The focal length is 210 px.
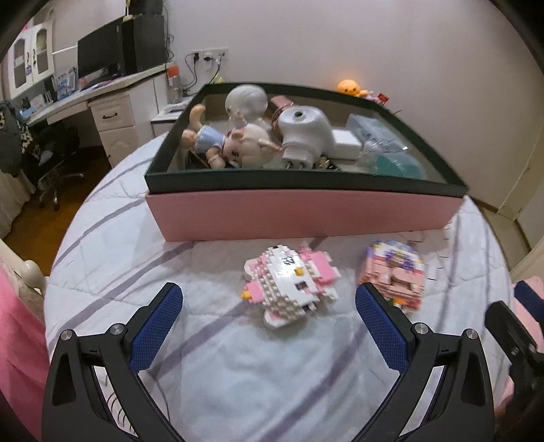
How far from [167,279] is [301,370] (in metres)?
0.097

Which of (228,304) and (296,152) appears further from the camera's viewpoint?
(296,152)

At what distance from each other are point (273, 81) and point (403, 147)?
1.196 metres

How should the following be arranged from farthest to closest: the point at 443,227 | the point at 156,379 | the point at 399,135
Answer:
1. the point at 399,135
2. the point at 443,227
3. the point at 156,379

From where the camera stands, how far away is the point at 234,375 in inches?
3.48

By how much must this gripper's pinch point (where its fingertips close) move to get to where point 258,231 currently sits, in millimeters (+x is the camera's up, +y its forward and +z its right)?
(30, 12, -5)

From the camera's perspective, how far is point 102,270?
0.377ft

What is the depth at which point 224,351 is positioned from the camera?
0.097m

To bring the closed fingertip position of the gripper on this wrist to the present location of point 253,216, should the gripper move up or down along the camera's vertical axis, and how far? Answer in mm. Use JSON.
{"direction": "up", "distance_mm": 39}

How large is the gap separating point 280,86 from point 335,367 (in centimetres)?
33.2

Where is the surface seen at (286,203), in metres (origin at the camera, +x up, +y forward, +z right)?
(0.012, 0.126, 0.011)

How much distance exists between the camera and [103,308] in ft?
0.321

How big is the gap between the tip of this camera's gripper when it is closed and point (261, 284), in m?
0.023

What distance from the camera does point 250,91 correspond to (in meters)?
0.184

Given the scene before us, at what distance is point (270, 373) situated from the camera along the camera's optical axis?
0.091 meters

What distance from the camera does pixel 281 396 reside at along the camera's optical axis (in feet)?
0.268

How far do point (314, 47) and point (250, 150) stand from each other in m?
1.273

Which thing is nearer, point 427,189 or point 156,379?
point 156,379

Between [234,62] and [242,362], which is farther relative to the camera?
[234,62]

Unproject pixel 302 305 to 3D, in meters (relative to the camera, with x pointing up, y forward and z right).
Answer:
(-0.041, 0.098, 0.018)

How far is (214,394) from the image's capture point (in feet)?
0.261

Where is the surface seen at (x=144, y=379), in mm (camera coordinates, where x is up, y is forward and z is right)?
(-86, 77, -68)

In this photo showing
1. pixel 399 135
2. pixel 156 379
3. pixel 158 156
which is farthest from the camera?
pixel 399 135

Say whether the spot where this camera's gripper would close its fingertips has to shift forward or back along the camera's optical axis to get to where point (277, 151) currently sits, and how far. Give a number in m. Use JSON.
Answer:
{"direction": "forward", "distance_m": 0.030}

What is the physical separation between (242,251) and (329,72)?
4.448 feet

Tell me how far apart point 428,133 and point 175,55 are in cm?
191.5

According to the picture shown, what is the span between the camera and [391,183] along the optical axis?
12.2 centimetres
